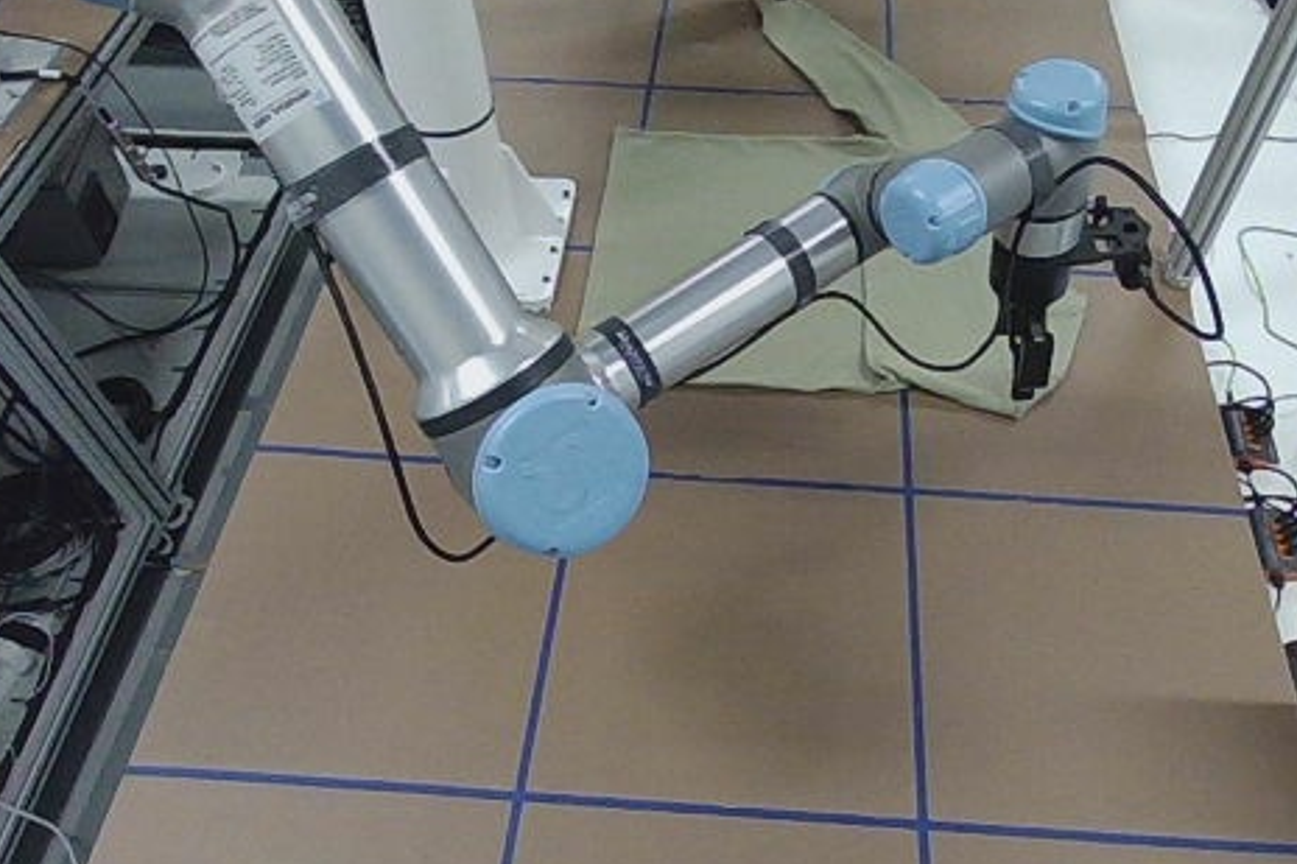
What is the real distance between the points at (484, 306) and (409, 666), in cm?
58.0
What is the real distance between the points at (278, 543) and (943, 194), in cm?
84.3
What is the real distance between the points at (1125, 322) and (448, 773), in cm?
103.7
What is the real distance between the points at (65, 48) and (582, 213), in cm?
104.3
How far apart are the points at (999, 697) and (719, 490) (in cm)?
39.8
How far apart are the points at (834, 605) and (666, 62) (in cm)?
108.7
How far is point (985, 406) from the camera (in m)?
1.310
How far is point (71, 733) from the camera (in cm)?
191.0
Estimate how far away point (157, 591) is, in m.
2.145
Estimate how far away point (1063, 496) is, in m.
1.236
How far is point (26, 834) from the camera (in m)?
1.788
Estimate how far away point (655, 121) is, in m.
1.662
